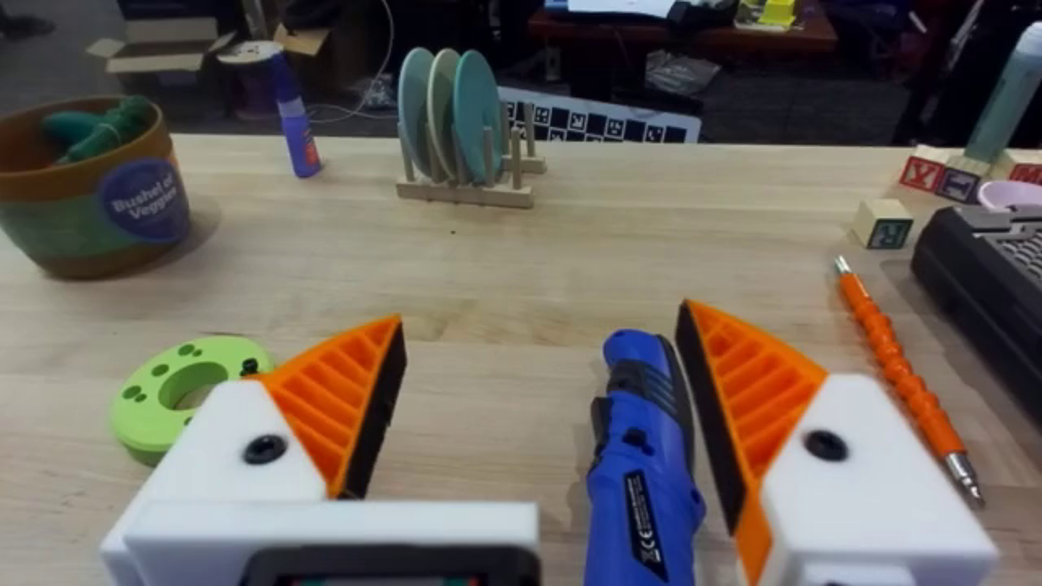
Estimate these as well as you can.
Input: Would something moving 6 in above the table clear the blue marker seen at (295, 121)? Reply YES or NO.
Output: YES.
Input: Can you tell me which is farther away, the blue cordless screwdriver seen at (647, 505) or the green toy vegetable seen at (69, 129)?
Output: The green toy vegetable.
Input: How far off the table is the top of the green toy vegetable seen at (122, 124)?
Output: About 4.1 in.
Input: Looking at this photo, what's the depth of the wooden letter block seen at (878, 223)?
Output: About 18.6 in.
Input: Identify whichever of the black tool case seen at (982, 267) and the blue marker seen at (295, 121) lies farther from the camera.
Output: The blue marker.
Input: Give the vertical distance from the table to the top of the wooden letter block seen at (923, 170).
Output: About 1.1 in.
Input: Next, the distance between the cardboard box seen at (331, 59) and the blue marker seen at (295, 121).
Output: About 108.9 in.
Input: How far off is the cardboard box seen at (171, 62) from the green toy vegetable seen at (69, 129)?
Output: About 109.4 in.
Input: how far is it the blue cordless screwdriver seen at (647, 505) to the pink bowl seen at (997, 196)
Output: About 18.5 in.
